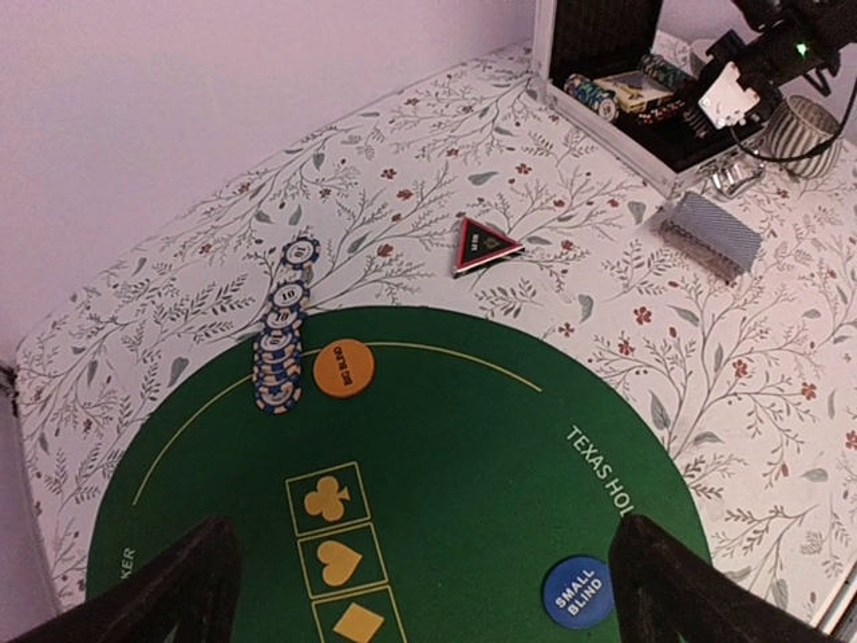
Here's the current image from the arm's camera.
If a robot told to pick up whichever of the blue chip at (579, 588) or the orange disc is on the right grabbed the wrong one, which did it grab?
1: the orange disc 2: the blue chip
1
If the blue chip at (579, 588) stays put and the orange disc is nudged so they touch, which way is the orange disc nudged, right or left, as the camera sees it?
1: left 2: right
2
